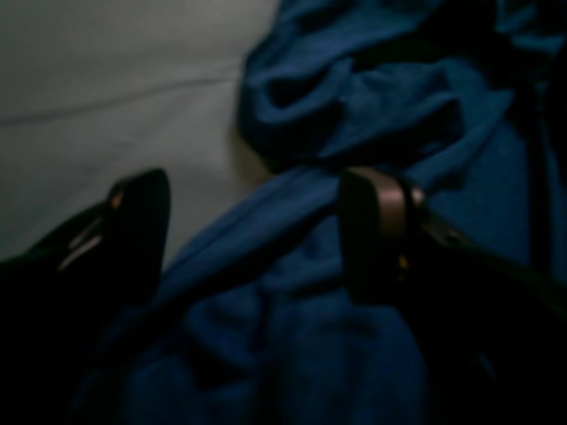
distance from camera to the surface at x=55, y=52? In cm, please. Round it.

19 centimeters

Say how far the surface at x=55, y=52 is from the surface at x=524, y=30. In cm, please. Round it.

30 centimeters

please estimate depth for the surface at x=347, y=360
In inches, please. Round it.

6 inches

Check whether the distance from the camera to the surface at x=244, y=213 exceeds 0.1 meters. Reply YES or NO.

YES

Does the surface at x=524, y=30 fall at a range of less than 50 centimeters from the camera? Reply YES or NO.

YES

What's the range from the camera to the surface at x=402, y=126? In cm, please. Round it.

18 centimeters

